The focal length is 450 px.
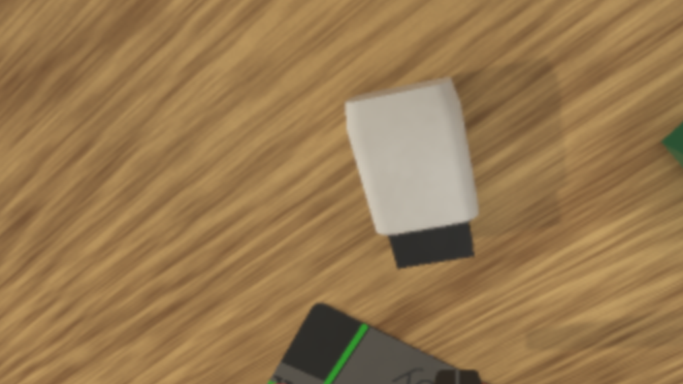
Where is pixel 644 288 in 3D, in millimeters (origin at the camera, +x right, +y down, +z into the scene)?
(89, 28, 113)

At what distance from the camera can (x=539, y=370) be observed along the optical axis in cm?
13.0

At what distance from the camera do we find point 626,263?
11.2 cm

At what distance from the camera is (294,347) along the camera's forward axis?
0.15 meters

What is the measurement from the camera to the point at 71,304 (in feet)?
0.52

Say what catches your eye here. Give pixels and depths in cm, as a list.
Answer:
- plug (415,170): 10.3 cm

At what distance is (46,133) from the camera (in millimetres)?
140

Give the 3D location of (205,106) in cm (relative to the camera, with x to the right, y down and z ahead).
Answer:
(-3.1, -2.0, 12.7)

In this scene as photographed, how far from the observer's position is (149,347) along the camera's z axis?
0.16m

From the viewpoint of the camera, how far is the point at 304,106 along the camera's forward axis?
0.12 metres

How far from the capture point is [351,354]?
14.3cm
